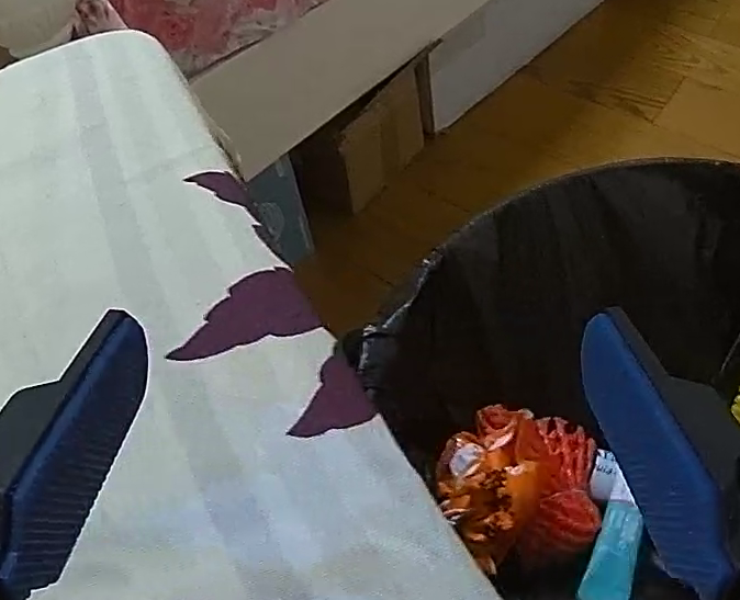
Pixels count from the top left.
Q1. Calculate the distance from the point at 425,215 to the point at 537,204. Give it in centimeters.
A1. 77.5 cm

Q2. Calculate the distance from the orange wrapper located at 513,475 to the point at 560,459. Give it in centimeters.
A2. 4.9 cm

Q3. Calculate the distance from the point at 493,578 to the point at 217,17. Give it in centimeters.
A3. 59.4 cm

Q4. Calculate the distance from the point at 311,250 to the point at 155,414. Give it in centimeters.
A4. 88.4 cm

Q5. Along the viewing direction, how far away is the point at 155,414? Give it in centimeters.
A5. 18.2 cm

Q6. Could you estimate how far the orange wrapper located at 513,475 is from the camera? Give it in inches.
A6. 9.9 in

